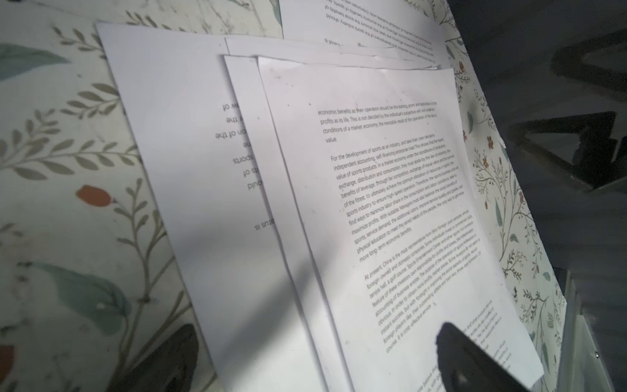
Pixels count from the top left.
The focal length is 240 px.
[request] In terms of depth, which comes first from the camera: the point at (372, 19) or the point at (525, 302)?
[reply] point at (372, 19)
[request] Does the point at (298, 152) or the point at (178, 315) sit farther from the camera?
[reply] point at (298, 152)
[request] Tell me by how much the point at (532, 309) is farther from the camera than the point at (174, 307). Measure in inches. Digits only.
[reply] 7.8
[request] Find the distance between the point at (372, 19) and the point at (525, 302). Measure in inches. Digits only.
[reply] 13.2
[request] If you measured straight from the point at (298, 152) to the point at (532, 309) with a ruler, what would you get (inches)? Digits only.
[reply] 13.8
